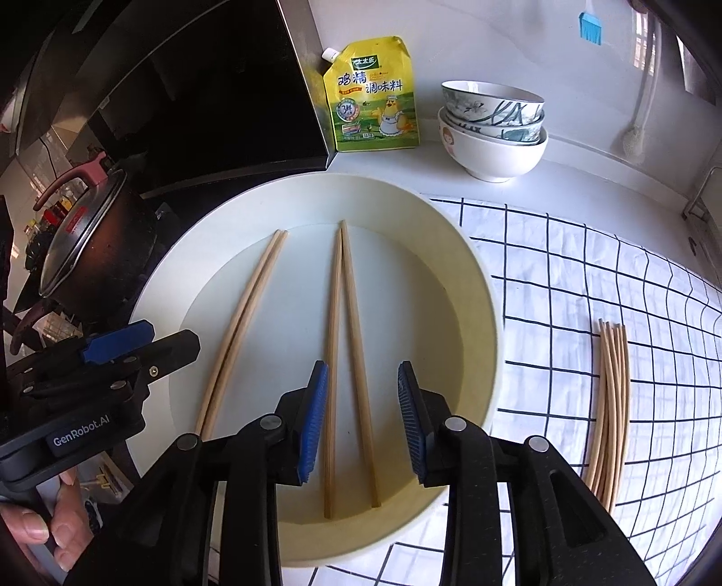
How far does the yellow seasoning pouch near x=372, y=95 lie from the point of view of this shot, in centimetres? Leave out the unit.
30.0
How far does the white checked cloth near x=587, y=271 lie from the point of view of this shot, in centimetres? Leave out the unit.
21.1
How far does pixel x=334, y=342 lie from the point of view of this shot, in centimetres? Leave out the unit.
19.8
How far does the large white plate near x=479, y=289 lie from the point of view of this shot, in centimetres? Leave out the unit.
15.2
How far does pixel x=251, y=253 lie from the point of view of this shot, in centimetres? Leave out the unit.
26.2
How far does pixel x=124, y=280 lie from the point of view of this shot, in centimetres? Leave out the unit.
22.3
